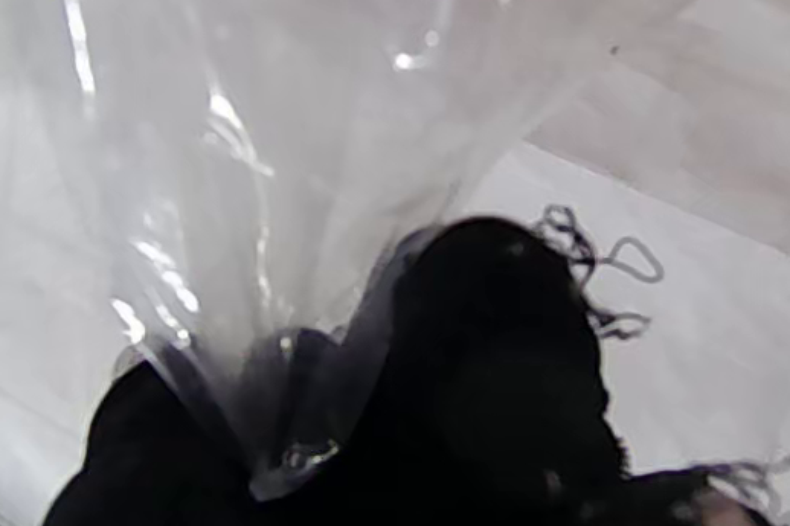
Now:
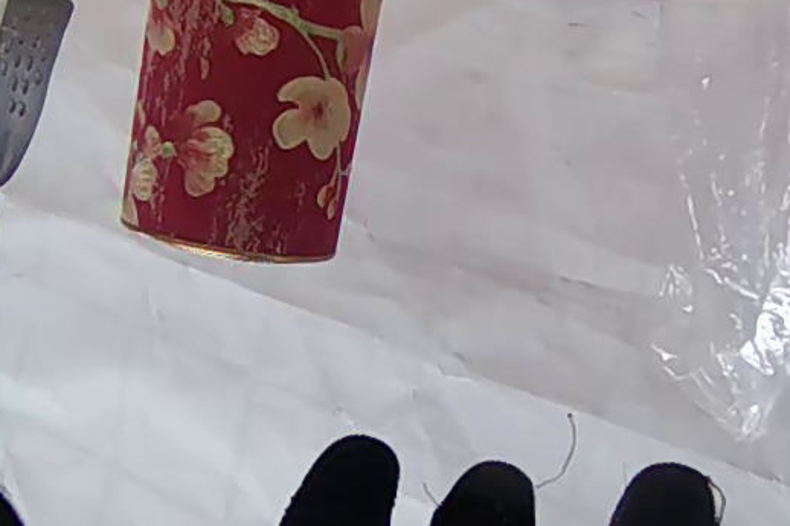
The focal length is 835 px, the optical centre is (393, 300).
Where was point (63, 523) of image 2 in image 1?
out of view
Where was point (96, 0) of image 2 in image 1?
out of view
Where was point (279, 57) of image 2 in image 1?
out of view
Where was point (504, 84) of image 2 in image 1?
out of view
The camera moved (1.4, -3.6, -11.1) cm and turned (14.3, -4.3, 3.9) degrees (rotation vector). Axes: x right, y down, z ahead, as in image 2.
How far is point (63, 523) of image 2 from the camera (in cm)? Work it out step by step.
In image 1: out of view, so can't triangulate
Depth by eye ≈ 67.8 cm
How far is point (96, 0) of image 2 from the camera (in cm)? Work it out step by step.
In image 1: out of view, so can't triangulate
Depth by eye ≈ 63.7 cm
